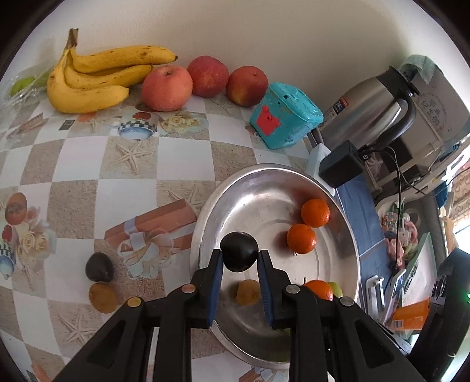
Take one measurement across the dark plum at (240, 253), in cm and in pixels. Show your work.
Actual size ≈ 2.8 cm
Endpoints: (235, 231), (244, 270)
Size in the image = √((244 - 235)² + (270 - 231)²) = 40 px
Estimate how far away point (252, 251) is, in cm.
11.7
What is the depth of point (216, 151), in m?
0.222
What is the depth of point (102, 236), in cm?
13.2
